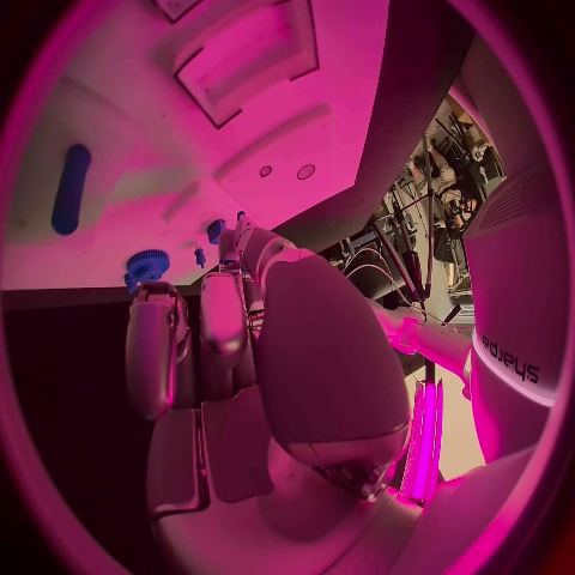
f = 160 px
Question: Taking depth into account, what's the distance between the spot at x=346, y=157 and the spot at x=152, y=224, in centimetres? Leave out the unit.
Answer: 23.7

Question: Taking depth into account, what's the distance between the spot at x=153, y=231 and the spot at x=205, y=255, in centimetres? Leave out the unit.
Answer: 11.5

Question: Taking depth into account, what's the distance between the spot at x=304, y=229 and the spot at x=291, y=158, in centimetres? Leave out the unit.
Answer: 21.8

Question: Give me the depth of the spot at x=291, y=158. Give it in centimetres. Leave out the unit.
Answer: 14.1

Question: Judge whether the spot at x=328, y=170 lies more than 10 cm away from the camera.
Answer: yes

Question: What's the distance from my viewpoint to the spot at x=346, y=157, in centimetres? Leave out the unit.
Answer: 17.3

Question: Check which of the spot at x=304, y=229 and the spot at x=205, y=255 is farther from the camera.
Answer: spot at x=304, y=229

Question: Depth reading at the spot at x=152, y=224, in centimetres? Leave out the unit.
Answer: 13.4

